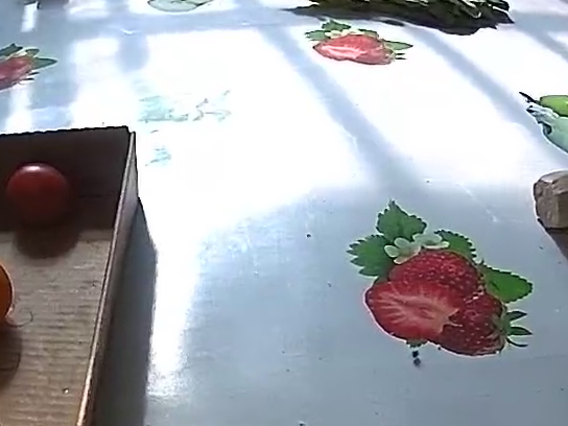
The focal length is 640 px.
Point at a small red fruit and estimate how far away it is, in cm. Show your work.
Position in the image: (38, 193)
Edge pixels: (37, 163), (43, 229)
Apparent size = √((43 − 37)² + (229 − 163)²) = 66 px
Physical size ≈ 3.1 cm
Depth = focal length × physical size / apparent size = 640 × 3.1 / 66 = 30.1 cm
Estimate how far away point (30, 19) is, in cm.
53.9
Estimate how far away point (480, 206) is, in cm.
29.8
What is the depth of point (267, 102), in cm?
38.0
